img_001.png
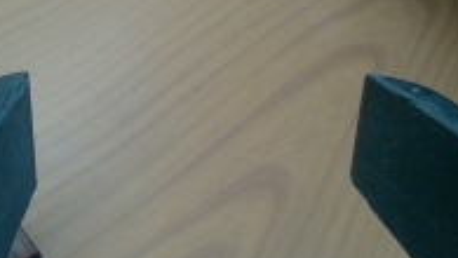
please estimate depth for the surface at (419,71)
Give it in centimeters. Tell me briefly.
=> Estimated at 26.2 cm.
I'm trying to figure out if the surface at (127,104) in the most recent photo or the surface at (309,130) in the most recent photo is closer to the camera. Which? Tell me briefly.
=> The closer one is the surface at (127,104) in the most recent photo.
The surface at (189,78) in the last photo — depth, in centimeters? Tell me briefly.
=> It's roughly 18.9 cm from the lens.
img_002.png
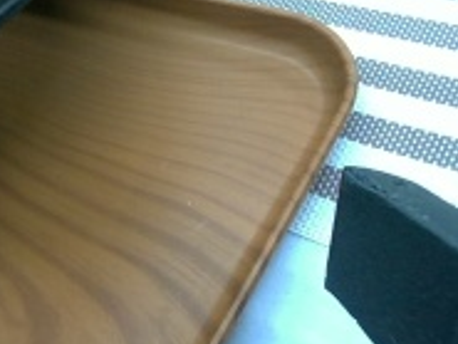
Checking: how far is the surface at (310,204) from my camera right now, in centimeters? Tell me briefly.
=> I'd estimate 17.0 cm.
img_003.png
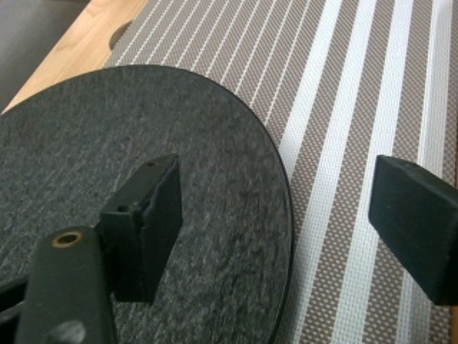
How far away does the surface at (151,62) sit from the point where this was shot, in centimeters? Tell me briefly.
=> Looks like 23.0 cm.
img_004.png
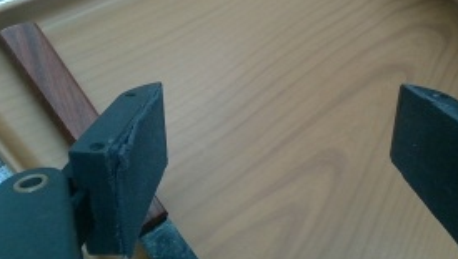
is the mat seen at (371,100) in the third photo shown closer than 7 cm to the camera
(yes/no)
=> No
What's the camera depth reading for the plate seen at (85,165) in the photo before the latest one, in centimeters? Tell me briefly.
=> Roughly 18.3 cm.
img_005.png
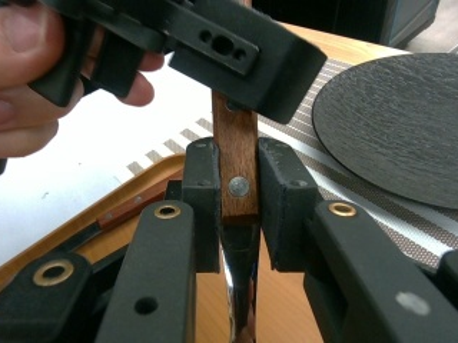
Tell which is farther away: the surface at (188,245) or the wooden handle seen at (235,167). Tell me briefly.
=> The wooden handle seen at (235,167) is further away.
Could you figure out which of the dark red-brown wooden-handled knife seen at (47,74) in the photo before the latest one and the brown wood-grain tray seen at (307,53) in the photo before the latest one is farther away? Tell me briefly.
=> That would be the brown wood-grain tray.
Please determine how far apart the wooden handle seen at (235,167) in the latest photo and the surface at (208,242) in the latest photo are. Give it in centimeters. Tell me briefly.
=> About 2.3 cm apart.
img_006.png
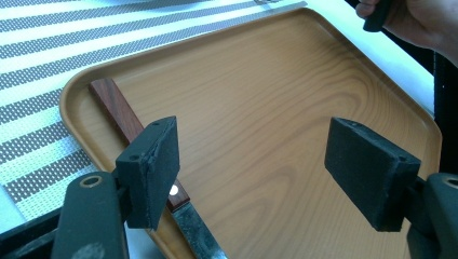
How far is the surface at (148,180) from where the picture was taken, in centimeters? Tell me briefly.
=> About 6.9 cm from the camera.
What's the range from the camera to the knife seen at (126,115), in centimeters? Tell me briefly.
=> 14.7 cm or so.
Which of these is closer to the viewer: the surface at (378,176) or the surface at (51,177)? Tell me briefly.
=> I'd say the surface at (378,176).
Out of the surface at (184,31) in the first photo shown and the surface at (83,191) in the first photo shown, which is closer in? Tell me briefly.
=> I'd say the surface at (83,191) in the first photo shown.
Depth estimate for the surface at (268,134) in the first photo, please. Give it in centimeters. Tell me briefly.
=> Roughly 19.6 cm from the viewpoint.
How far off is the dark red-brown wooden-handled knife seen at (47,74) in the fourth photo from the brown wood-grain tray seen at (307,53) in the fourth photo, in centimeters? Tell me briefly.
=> ~13.5 cm
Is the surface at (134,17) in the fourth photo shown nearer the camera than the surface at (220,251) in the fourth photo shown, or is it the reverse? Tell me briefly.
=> I'd say the surface at (220,251) in the fourth photo shown.
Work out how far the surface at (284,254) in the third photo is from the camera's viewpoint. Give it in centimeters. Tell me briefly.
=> Roughly 11.9 cm.
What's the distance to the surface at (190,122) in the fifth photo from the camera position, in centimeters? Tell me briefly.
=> It's about 35.1 cm away.
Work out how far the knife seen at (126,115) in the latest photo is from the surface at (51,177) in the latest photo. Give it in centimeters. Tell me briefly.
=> Around 5.2 cm.
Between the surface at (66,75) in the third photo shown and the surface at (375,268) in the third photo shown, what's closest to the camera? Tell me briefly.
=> The surface at (375,268) in the third photo shown is the nearer one.
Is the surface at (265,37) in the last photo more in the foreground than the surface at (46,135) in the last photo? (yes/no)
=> No
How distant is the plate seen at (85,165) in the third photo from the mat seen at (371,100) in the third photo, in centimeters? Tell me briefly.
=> Somewhere around 16.6 cm.
